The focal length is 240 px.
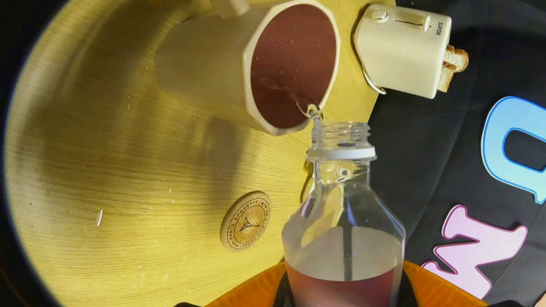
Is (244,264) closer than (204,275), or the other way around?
(204,275)

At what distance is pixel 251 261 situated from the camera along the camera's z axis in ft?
0.98

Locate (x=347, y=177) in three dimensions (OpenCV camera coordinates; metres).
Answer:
(0.031, 0.011, 0.094)

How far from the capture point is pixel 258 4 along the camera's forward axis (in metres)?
0.08

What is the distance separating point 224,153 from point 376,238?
0.17 metres

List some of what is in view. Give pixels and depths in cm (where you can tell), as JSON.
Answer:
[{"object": "bottle", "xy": [344, 243], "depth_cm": 8.6}, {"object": "cream toaster", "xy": [406, 51], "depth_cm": 29.2}, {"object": "table", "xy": [121, 141]}, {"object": "round coaster", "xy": [245, 221], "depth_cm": 27.6}, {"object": "cup", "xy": [257, 67]}]

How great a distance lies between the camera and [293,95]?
0.403 feet

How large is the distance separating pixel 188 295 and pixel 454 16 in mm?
1052

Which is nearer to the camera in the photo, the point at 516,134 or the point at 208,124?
the point at 208,124

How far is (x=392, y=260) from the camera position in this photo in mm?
83

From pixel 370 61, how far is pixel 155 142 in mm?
380

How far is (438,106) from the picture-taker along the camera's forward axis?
521mm

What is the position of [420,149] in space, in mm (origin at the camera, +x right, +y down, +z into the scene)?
(385, -17, 535)

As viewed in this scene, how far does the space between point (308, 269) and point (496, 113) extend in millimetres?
697

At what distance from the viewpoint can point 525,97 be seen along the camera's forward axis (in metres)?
0.36

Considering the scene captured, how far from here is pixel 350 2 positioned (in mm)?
298

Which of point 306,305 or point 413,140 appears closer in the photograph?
point 306,305

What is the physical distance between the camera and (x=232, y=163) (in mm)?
236
